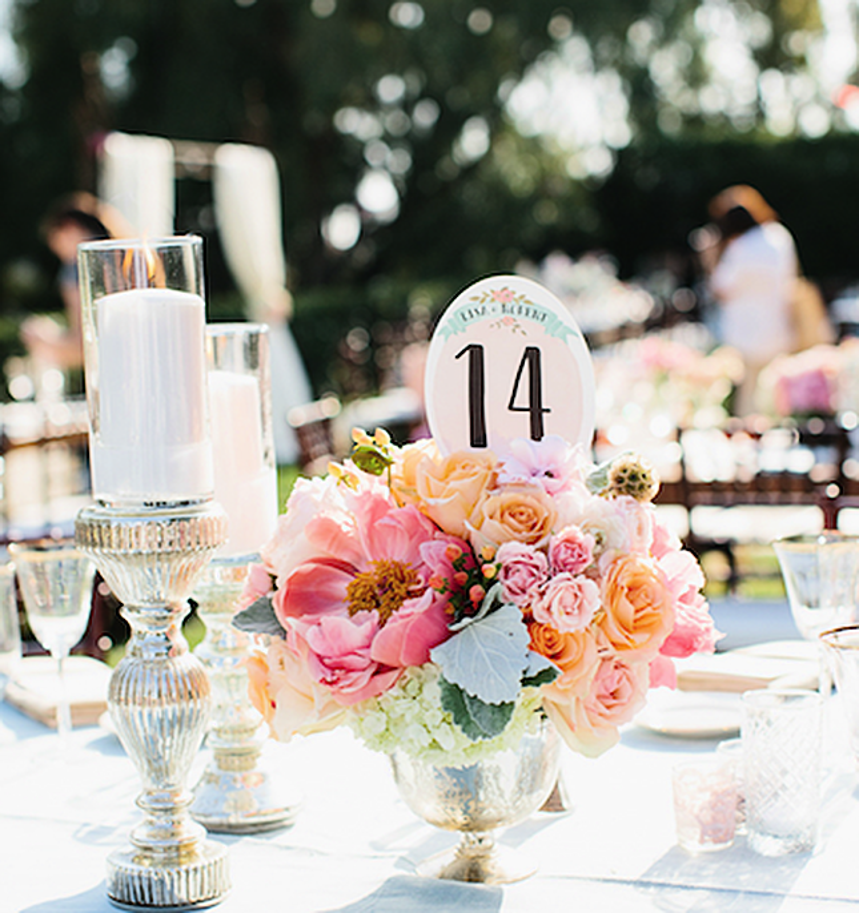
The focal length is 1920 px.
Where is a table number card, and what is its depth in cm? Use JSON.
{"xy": [508, 369], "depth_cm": 144.2}
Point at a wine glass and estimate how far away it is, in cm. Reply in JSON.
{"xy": [55, 604], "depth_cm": 169.0}
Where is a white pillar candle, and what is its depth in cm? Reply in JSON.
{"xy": [152, 398], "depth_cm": 137.0}
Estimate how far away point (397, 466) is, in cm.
139.6
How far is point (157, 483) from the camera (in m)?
1.376
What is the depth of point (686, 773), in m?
1.437
